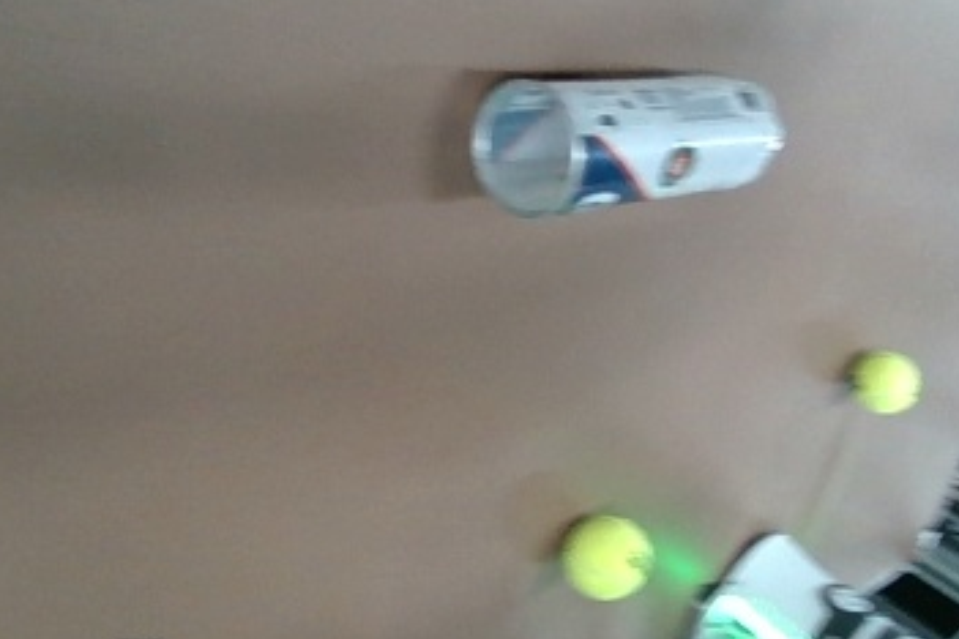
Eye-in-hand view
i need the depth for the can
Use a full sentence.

The distance between the camera and the can comes out to 580 mm.

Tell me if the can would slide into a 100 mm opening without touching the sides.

yes

